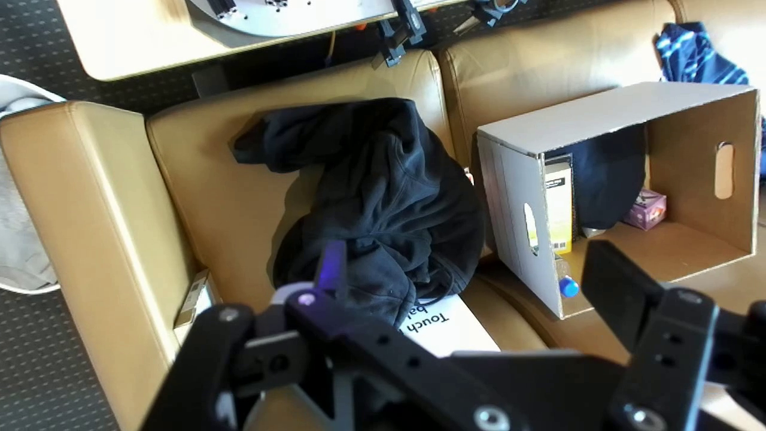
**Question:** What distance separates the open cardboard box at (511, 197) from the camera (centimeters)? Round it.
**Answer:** 83

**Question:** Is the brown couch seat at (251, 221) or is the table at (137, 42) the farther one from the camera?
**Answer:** brown couch seat

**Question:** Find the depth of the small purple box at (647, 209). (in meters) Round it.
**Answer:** 0.98

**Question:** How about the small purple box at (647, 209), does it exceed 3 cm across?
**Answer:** Yep.

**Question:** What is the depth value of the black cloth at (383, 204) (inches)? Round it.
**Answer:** 30

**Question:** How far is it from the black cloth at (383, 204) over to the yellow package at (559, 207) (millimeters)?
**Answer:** 368

